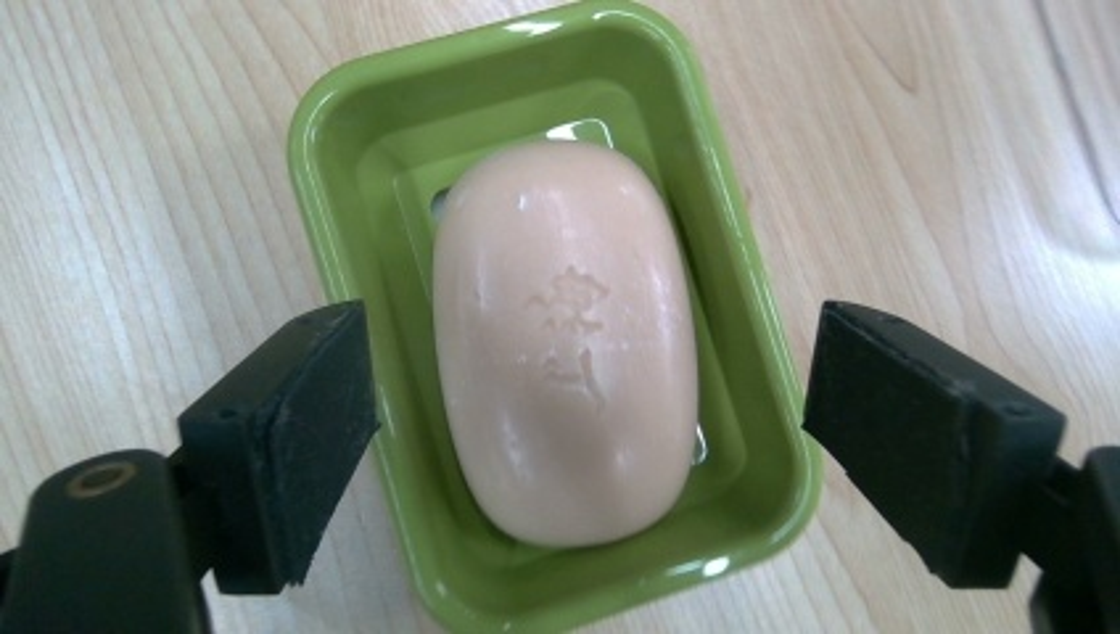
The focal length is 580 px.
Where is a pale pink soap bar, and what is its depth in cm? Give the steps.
Location: (566, 339)
Endpoints: (547, 144), (583, 542)
Size in pixels = √((583 − 547)² + (542 − 144)²) = 400 px
Physical size ≈ 8.6 cm
Depth = focal length × physical size ÷ size in pixels = 580 × 8.6 ÷ 400 = 12.5 cm
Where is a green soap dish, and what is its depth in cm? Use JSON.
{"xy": [582, 72], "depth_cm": 13.8}
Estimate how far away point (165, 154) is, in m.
0.152
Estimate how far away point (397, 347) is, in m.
0.133
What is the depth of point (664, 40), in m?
0.126
